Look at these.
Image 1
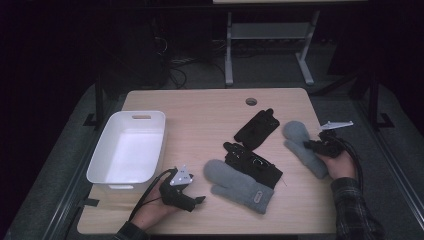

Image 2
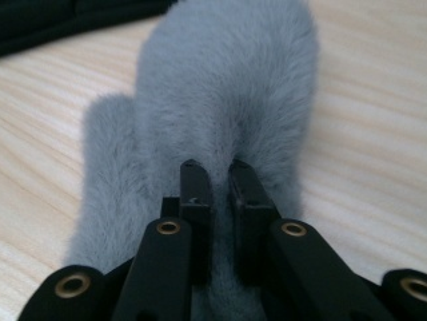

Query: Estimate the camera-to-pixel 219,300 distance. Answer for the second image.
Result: Approximately 3.2 in.
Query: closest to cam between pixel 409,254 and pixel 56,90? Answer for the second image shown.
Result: Pixel 409,254.
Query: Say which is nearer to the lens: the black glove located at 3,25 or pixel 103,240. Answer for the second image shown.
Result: Pixel 103,240.
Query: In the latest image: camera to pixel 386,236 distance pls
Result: Approximately 4.8 in.
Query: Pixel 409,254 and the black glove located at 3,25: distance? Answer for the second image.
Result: Approximately 8.9 in.
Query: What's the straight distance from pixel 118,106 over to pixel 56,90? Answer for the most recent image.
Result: Approximately 1.6 in.
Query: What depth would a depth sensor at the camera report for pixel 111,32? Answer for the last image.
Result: Approximately 6.6 in.
